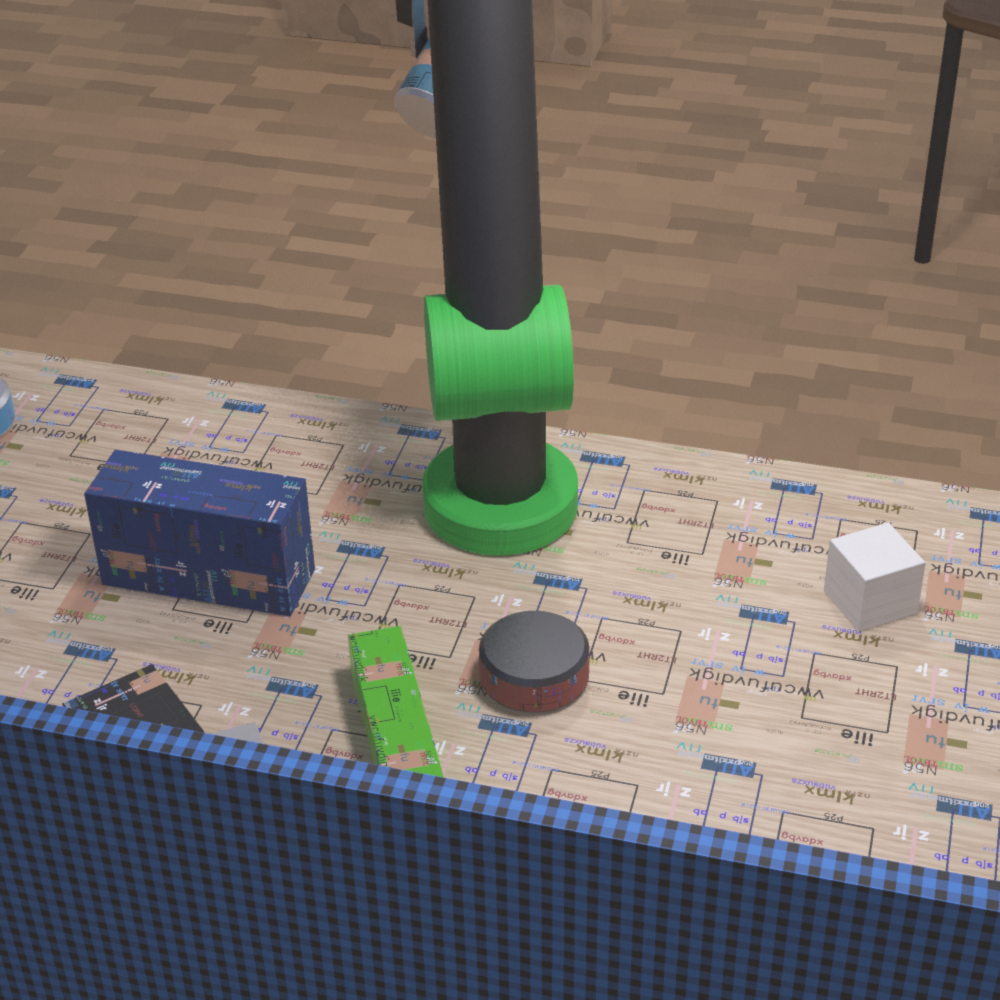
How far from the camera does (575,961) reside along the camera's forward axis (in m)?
1.051

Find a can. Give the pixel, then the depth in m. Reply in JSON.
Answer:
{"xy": [534, 661], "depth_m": 1.430}

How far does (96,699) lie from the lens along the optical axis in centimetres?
141.4

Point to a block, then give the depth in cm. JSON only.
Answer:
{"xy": [874, 576], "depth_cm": 146.9}

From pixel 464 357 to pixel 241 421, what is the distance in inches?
13.24

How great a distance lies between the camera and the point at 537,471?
5.171ft

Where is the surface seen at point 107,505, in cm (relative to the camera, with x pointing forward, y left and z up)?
(150.1, 31.2, -0.4)

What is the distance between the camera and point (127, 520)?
1505mm

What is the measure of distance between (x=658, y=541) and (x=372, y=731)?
13.51 inches

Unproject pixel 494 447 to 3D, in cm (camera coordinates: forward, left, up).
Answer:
(154.1, 0.4, 4.3)

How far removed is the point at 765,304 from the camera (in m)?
3.128

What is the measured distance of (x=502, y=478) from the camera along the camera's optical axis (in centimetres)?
156.0

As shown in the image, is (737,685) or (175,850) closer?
(175,850)

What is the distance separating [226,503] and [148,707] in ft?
0.582

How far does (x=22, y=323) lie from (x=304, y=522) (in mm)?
1747

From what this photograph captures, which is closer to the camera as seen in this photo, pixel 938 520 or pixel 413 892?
pixel 413 892

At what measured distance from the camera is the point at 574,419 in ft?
9.468

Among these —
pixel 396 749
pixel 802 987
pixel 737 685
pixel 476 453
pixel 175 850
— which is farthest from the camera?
pixel 476 453

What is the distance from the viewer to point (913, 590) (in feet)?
4.909
